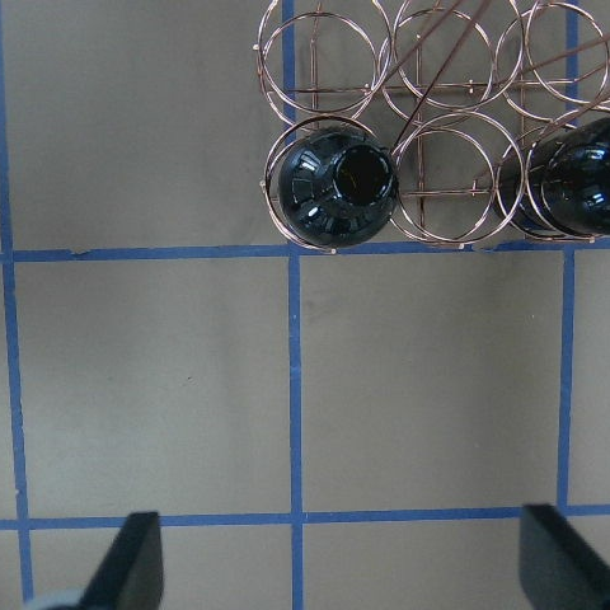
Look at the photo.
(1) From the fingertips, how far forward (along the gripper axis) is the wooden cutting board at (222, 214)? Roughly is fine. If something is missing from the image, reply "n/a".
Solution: n/a
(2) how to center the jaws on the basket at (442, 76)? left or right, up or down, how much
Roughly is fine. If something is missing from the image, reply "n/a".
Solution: Right: 113 mm, up: 218 mm
